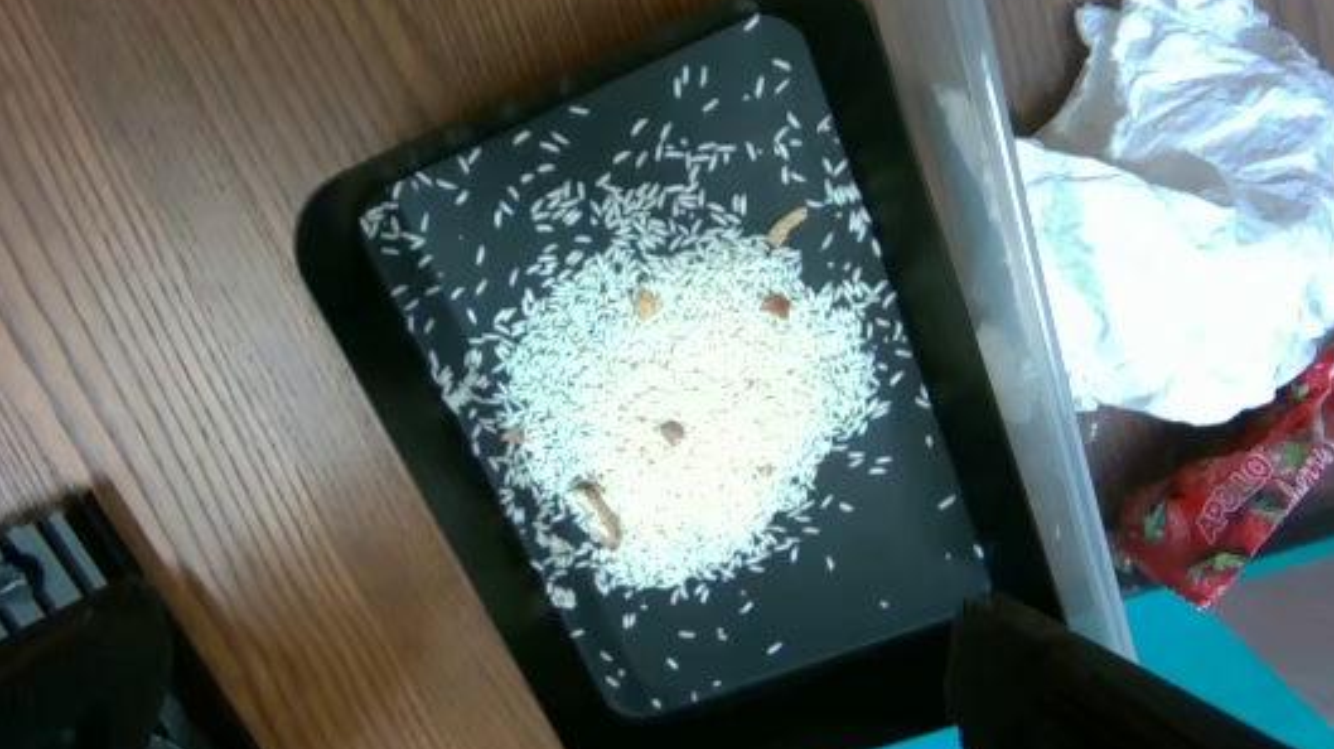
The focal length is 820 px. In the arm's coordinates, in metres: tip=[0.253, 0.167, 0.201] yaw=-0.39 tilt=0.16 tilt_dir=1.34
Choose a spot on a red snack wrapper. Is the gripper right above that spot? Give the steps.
Red snack wrapper: at (1201, 518)
Going straight down, the gripper lands at: (576, 261)
Error right in the image ≈ 0.211 m
Error up in the image ≈ -0.074 m
Image right, in the arm's axes = (cos(yaw), sin(yaw)) = (cos(-0.39), sin(-0.39)) = (0.925, -0.380)
Image up, in the arm's axes = (-sin(yaw), cos(yaw)) = (0.380, 0.925)
Move = error right × image right + error up × image up = 0.211 × (0.925, -0.380) + (-0.074) × (0.380, 0.925) = (0.167, -0.149) m
Target = tip + move = (0.253, 0.167) + (0.167, -0.149) = (0.420, 0.018) m
Distance to move = √(0.167² + (-0.149)²) = 0.224 m
Lined up (within 0.02 m)? 0.224 ≥ 0.02, so no
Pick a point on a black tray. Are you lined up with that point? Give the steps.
Black tray: at (899, 543)
Going straight down, the gripper lands at: (576, 261)
Error right in the image ≈ 0.130 m
Error up in the image ≈ -0.111 m
Image right, in the arm's axes = (cos(yaw), sin(yaw)) = (cos(-0.39), sin(-0.39)) = (0.925, -0.380)
Image up, in the arm's axes = (-sin(yaw), cos(yaw)) = (0.380, 0.925)
Move = error right × image right + error up × image up = 0.130 × (0.925, -0.380) + (-0.111) × (0.380, 0.925) = (0.078, -0.152) m
Target = tip + move = (0.253, 0.167) + (0.078, -0.152) = (0.331, 0.015) m
Distance to move = √(0.078² + (-0.152)²) = 0.171 m
Lined up (within 0.02 m)? 0.171 ≥ 0.02, so no
